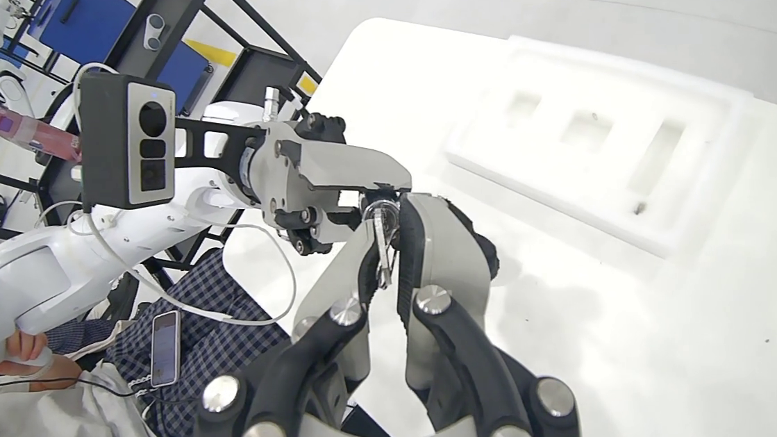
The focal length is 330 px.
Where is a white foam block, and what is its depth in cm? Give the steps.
Position in the image: (619, 143)
Opposite edges: (494, 79), (710, 177)
Apparent size = sqrt((710 - 494)^2 + (177 - 79)^2) = 237 px
Actual size: about 29.6 cm
Depth = focal length * actual size / apparent size = 330 * 29.6 / 237 = 41.2 cm
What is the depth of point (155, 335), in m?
0.724
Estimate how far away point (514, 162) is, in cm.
44.3
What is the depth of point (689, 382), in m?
0.333
